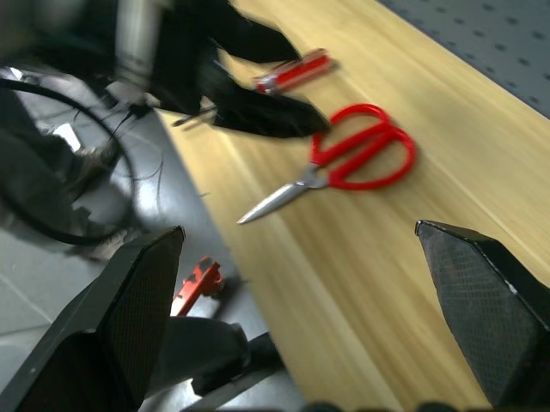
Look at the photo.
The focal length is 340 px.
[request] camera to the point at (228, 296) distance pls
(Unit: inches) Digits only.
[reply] 43.1
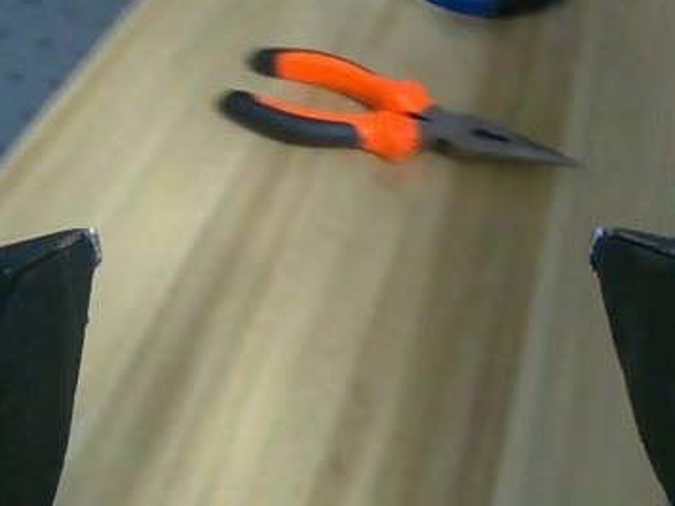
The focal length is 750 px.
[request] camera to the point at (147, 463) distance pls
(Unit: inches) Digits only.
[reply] 10.0
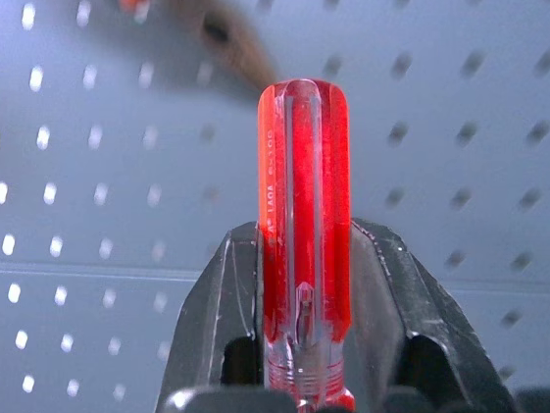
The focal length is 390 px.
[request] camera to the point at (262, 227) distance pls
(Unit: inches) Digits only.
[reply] 3.8
